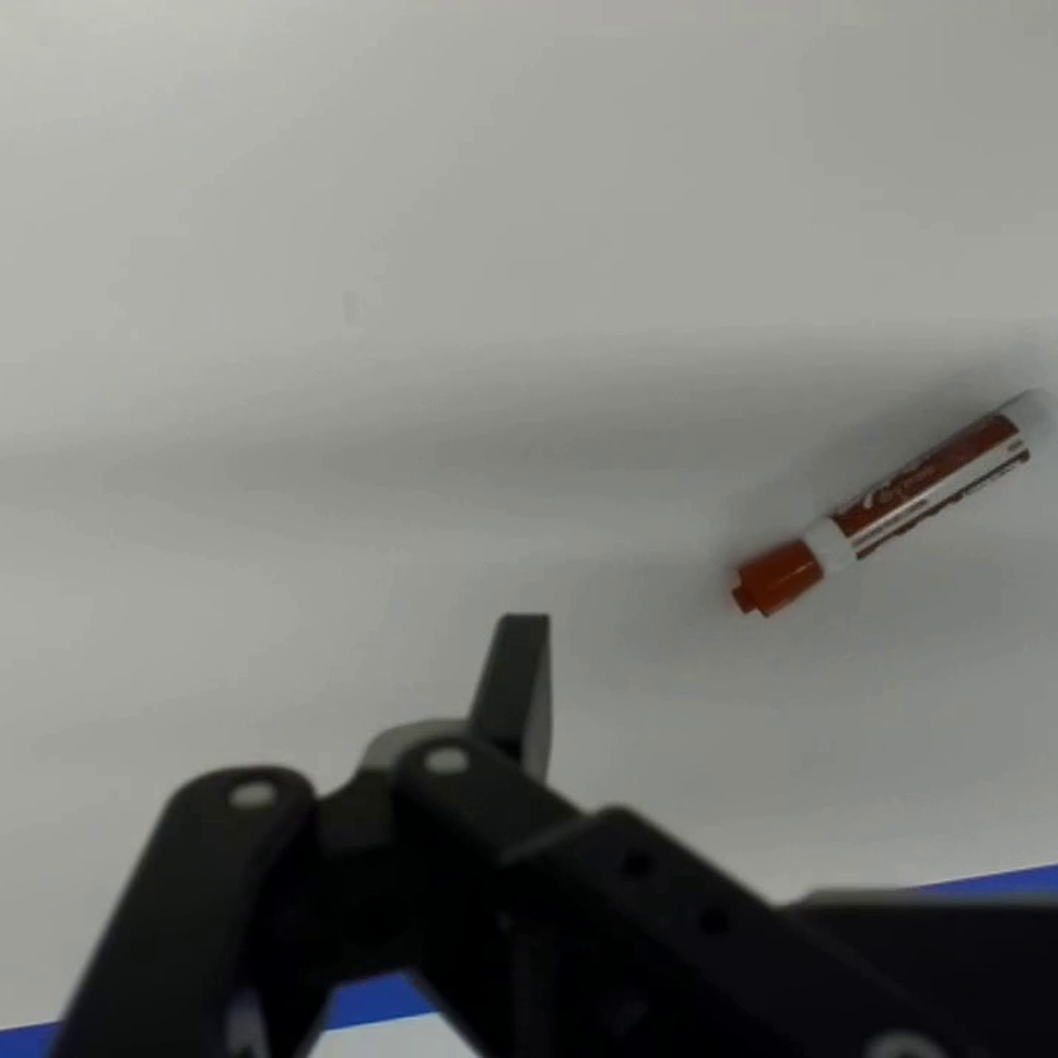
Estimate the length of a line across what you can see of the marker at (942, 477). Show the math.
Physical span ≈ 12.3 cm
Endpoints: (738, 602), (1055, 408)
Span in the image = √((1055 − 738)² + (602 − 408)²) = 372 px
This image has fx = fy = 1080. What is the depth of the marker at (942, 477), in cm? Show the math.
Depth = focal length × physical span ÷ span in the image = 1080 × 12.3 ÷ 372 = 35.7 cm
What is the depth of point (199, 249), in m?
0.276
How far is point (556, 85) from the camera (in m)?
0.283
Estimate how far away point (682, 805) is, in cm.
38.2
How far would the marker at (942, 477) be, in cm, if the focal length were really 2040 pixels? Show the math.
Depth = focal length × physical span ÷ span in the image = 2040 × 12.3 ÷ 372 = 67.5 cm
